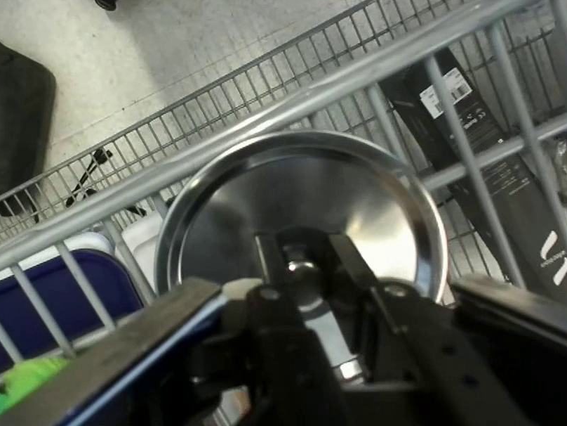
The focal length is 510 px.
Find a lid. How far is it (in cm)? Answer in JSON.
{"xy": [301, 190], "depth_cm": 17.2}
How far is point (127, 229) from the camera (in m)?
0.624
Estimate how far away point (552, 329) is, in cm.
11.0
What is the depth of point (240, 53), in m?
0.810
